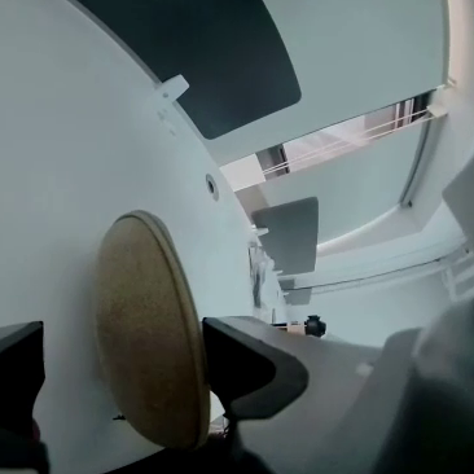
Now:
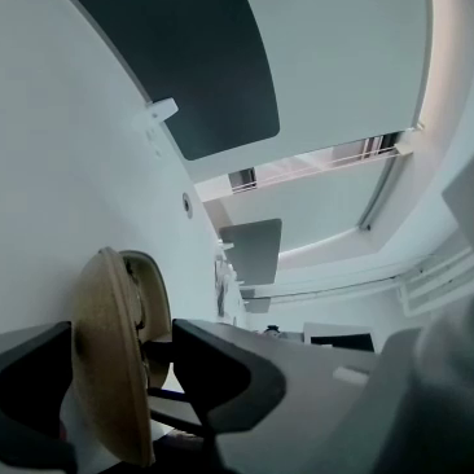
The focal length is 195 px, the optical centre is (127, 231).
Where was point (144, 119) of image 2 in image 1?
[155, 101]
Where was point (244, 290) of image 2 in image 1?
[282, 280]
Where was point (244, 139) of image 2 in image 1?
[265, 112]
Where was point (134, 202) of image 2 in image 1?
[149, 184]
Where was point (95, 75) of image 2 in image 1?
[97, 63]
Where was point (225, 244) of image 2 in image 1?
[259, 229]
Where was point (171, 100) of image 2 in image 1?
[180, 77]
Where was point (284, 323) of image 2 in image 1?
[324, 312]
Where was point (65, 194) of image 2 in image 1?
[71, 177]
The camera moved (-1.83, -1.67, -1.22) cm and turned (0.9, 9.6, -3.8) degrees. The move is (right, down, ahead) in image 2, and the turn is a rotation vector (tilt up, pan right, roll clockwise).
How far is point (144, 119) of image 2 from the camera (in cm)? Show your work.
In image 1: (155, 101)
Lens distortion: too large to triangulate
Estimated depth ~ 34.0 cm
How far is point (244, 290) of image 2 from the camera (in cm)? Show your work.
In image 1: (282, 280)
Lens distortion: too large to triangulate
Estimated depth ~ 153.4 cm
